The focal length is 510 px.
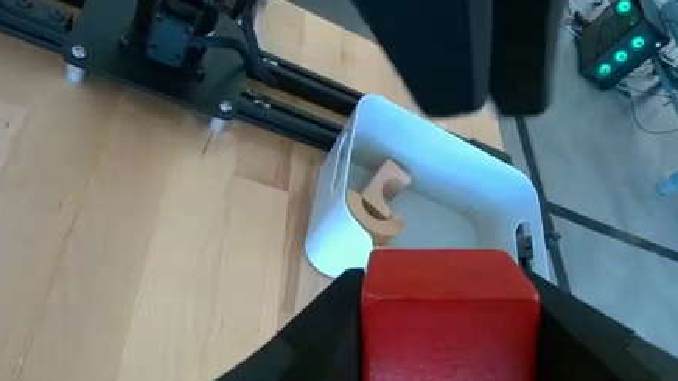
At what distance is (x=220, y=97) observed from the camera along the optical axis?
0.417m

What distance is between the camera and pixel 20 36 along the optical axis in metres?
0.390

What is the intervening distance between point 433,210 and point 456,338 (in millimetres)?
416

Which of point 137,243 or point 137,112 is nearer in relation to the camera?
point 137,243

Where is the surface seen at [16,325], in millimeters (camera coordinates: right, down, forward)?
(-178, 75, 289)

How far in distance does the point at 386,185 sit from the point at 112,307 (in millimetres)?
238

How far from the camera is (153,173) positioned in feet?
1.252

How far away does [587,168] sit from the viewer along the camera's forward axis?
8.427 feet

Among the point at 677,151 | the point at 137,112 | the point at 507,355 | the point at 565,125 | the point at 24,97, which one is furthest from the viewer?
the point at 677,151

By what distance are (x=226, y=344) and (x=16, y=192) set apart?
0.528 ft

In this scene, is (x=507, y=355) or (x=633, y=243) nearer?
(x=507, y=355)

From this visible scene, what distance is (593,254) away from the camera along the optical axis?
7.118 ft

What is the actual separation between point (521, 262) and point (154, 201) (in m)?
0.308

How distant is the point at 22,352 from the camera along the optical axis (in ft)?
0.927

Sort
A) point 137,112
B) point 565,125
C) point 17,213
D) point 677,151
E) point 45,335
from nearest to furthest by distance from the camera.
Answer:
point 45,335 < point 17,213 < point 137,112 < point 565,125 < point 677,151

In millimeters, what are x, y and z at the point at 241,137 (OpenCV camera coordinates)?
(-81, -44, 440)

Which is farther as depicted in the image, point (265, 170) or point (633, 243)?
point (633, 243)

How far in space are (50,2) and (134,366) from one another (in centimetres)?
29.6

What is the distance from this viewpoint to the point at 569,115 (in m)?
2.809

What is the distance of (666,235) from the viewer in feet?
8.565

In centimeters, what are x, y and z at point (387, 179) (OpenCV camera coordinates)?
(4.5, -0.9, 44.8)

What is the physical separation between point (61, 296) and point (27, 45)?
19.8 cm

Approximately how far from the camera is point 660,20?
10.085ft
